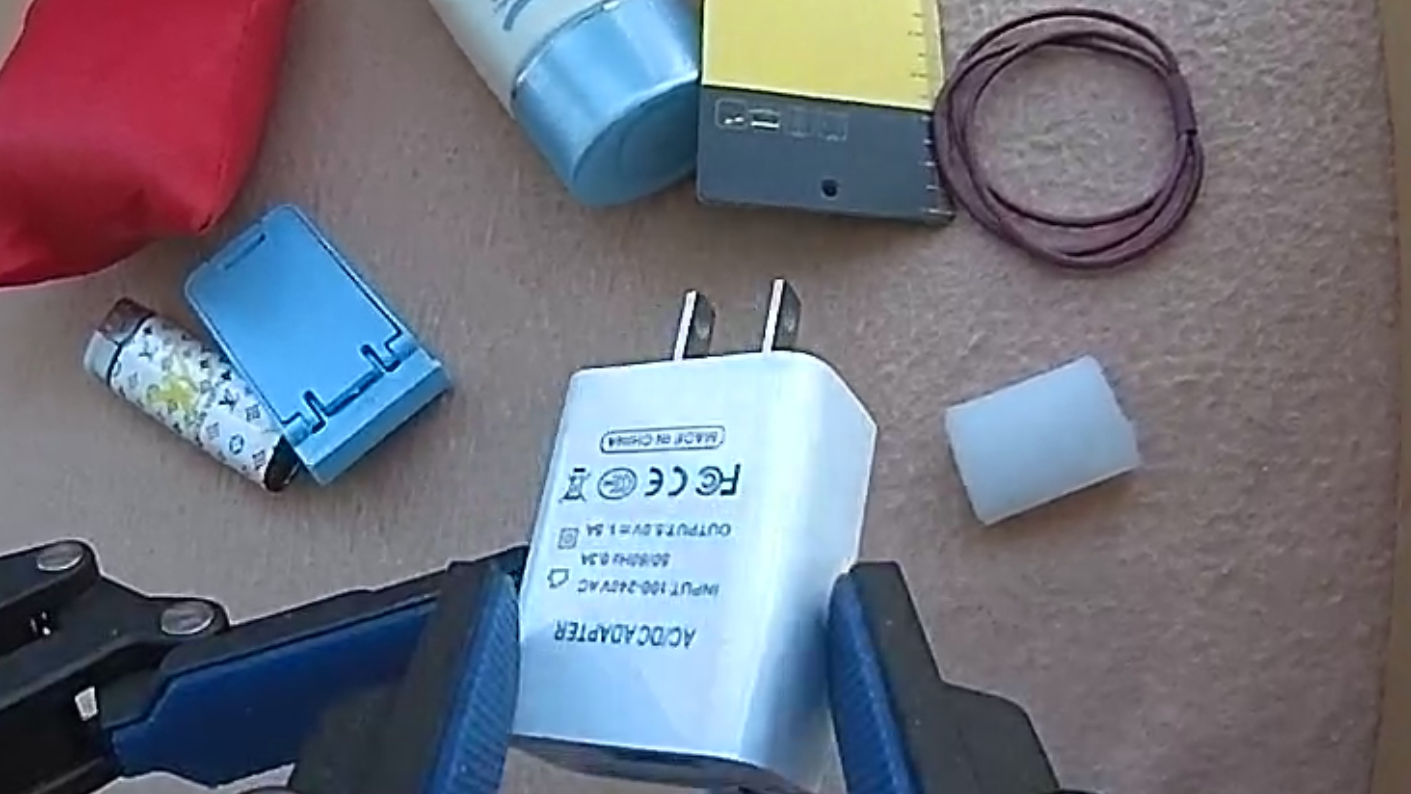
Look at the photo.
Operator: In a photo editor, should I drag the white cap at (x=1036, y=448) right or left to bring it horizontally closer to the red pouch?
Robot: Left
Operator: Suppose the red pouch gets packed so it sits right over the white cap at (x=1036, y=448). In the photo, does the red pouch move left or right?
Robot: Right
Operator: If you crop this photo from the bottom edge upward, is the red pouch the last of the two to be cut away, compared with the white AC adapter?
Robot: Yes
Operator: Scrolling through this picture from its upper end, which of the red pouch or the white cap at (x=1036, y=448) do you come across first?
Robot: The red pouch
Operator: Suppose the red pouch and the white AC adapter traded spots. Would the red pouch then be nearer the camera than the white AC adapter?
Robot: Yes
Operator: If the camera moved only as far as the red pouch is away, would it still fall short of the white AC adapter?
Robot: No
